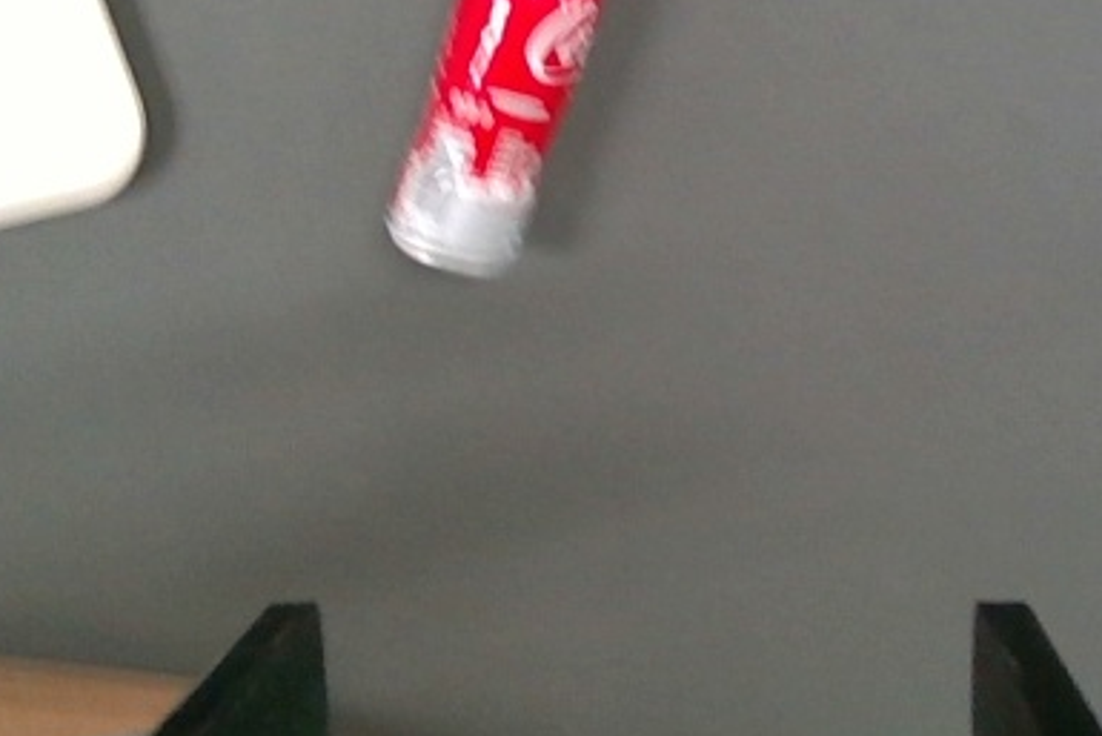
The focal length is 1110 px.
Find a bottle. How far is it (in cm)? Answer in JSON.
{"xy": [525, 21], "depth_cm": 40.6}
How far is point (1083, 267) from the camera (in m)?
0.481
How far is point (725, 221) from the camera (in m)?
0.473
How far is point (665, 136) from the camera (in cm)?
46.2
